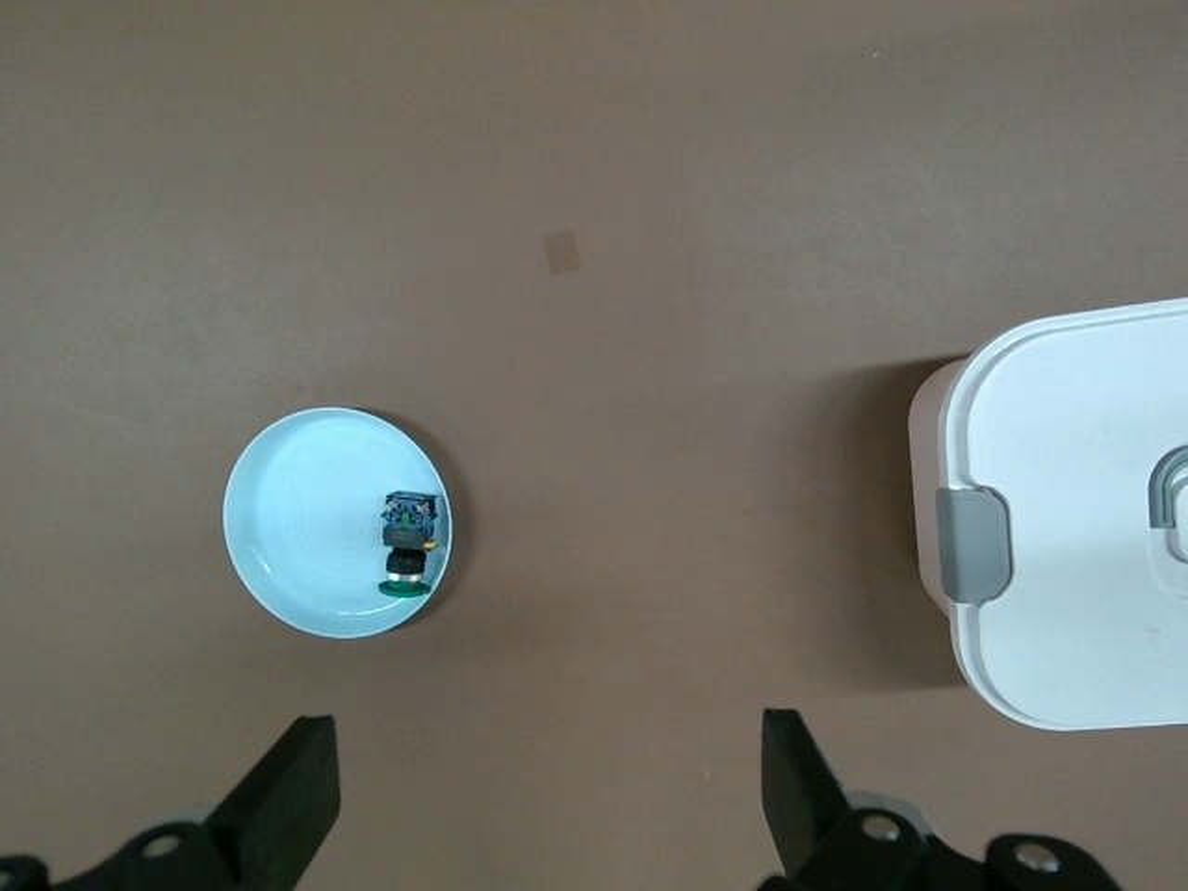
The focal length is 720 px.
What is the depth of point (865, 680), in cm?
56.6
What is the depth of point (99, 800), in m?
0.627
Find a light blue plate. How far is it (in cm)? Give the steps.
Pixel: (310, 481)
Edges: (336, 409), (336, 637)
Apparent size = 637 - 409 = 228 px
True size ~ 18.3 cm
Distance from the camera = focal length * true size / apparent size = 720 * 18.3 / 228 = 57.8 cm
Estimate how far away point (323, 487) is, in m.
0.575
